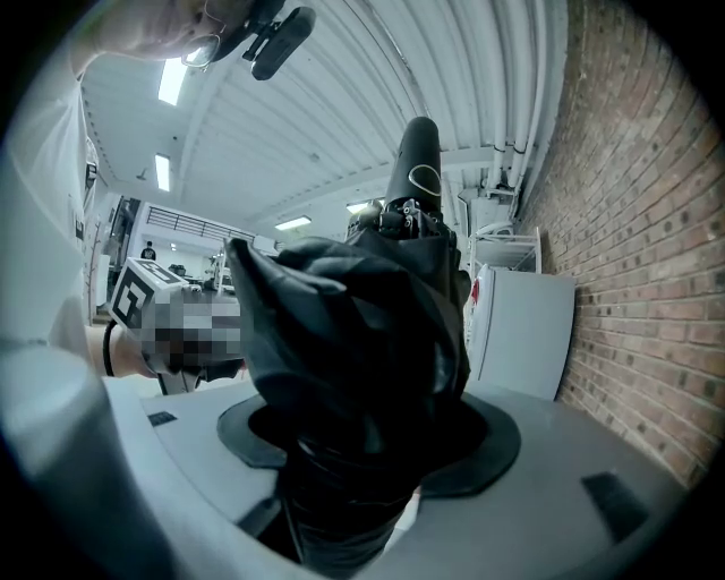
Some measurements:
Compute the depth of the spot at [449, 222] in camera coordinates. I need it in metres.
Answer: 3.091
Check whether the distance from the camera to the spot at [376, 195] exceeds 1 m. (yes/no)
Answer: Yes.
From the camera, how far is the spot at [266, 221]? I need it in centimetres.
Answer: 358.0
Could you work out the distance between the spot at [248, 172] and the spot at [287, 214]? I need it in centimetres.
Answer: 117.8
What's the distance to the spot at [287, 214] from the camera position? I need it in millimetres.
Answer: 3214
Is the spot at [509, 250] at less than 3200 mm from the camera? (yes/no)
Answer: Yes.
